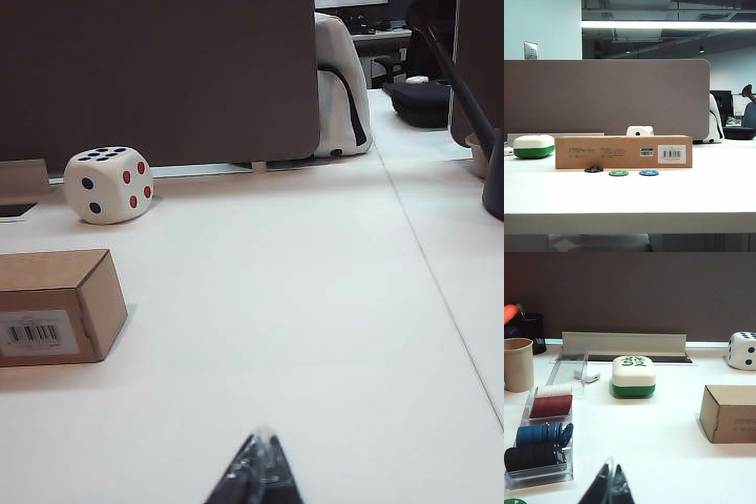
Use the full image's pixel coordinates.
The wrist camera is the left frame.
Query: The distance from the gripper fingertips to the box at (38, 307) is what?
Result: 0.312 m
